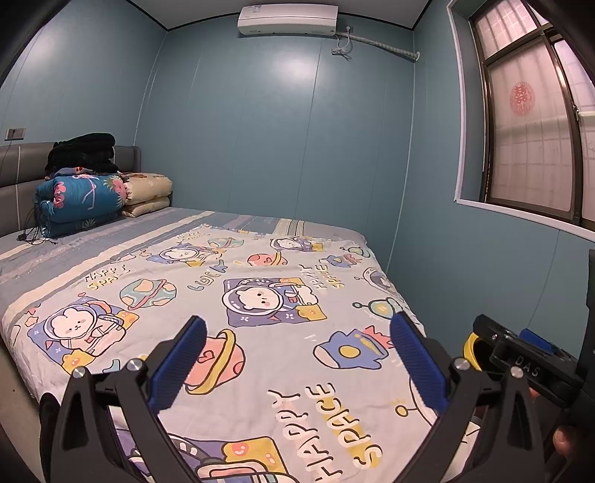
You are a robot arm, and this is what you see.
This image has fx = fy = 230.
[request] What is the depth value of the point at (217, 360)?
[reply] The camera is 36.6 centimeters from the point at (217, 360).
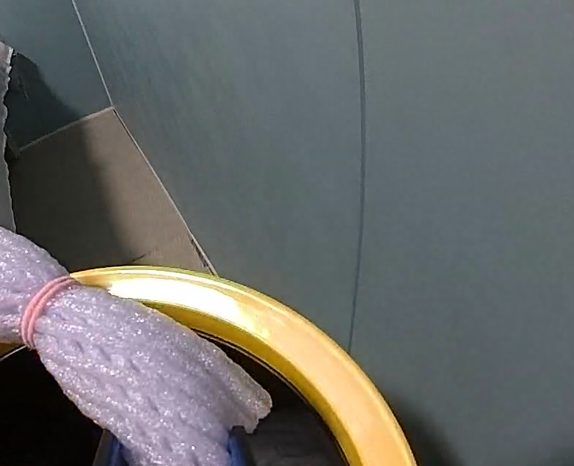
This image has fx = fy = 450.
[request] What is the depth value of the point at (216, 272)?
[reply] The camera is 92.5 centimeters from the point at (216, 272).
